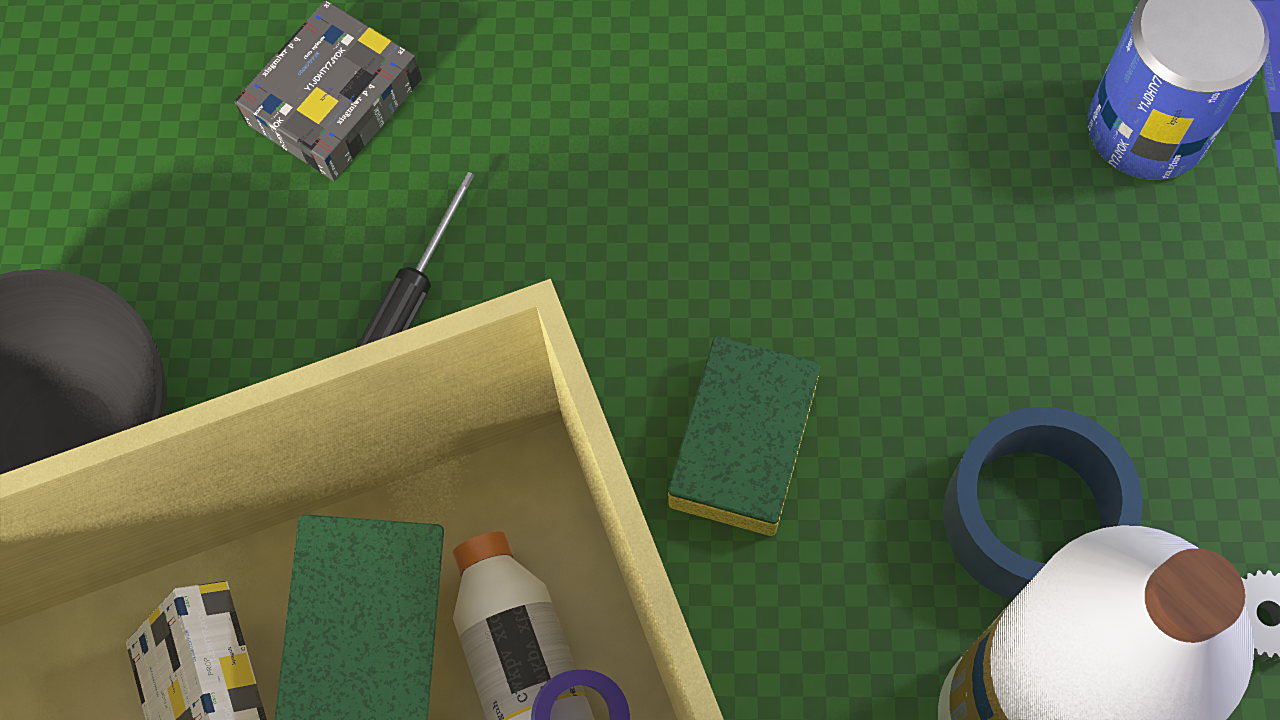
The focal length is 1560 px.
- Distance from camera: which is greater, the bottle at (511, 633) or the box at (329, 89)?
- The box
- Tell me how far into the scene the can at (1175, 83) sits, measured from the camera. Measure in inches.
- Approx. 33.1 in
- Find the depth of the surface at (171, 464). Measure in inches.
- Approx. 29.4 in
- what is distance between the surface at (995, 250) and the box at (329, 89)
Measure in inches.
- Approx. 16.2 in
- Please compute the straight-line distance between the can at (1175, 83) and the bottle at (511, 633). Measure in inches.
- Approx. 18.1 in
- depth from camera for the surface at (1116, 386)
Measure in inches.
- Approx. 35.2 in
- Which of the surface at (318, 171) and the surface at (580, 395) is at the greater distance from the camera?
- The surface at (318, 171)
